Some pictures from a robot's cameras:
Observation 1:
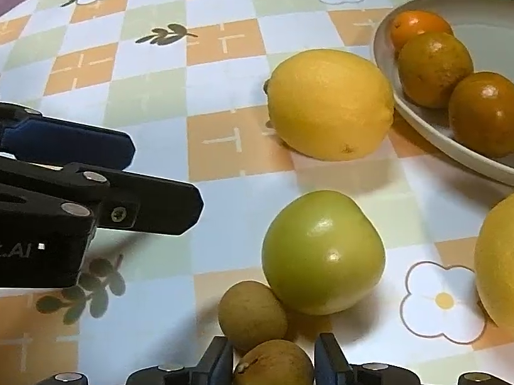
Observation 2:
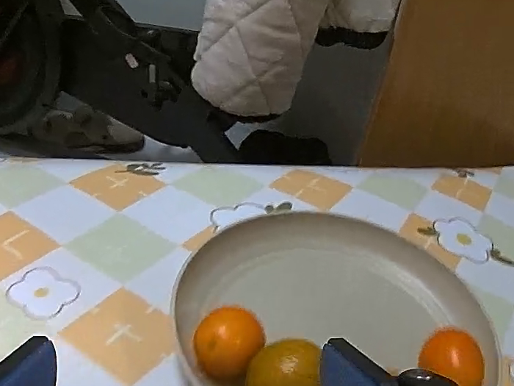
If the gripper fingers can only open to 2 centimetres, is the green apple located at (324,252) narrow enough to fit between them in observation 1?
No.
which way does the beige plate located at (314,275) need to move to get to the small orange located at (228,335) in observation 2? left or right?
Left.
